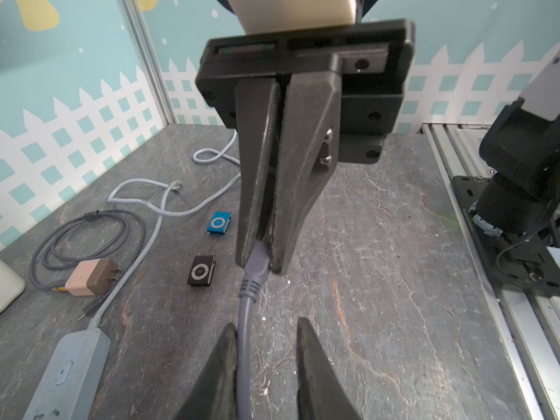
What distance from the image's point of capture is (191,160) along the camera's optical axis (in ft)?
1.78

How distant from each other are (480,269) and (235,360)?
34.8 centimetres

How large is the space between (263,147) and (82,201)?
0.53m

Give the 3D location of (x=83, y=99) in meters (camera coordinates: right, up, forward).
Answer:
(-0.451, 0.238, 0.502)

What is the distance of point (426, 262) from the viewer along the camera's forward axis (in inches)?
12.50

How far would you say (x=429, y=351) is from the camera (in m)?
0.25

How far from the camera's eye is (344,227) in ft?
1.21

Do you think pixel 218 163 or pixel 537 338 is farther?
pixel 218 163

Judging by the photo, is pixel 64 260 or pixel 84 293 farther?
pixel 64 260

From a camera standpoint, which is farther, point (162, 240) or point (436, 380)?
point (162, 240)

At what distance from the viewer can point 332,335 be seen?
26.0cm

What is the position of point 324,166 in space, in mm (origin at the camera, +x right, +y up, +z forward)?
(24, 23, 131)

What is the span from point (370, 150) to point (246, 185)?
7.9cm

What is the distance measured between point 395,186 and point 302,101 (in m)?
0.39

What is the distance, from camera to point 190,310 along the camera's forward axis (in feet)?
0.93

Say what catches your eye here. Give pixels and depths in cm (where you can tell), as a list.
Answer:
- pink-and-brown wall charger (91, 278): 29.2 cm
- braided grey cable (244, 349)

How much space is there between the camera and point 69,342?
23.6 centimetres

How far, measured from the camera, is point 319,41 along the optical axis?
0.10m
